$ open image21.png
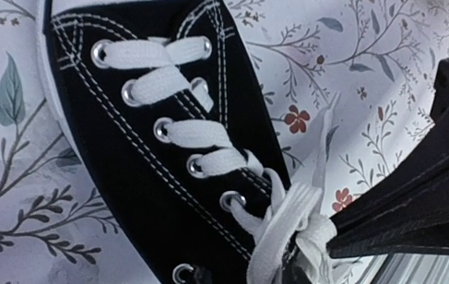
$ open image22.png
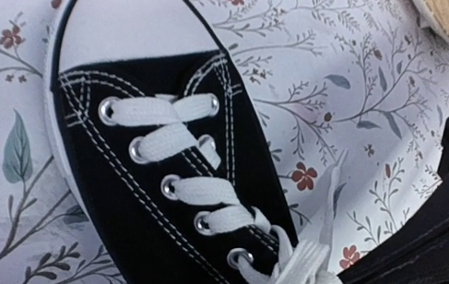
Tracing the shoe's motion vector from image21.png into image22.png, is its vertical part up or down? Down
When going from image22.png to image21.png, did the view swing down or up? Down
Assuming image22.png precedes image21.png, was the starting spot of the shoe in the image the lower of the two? Yes
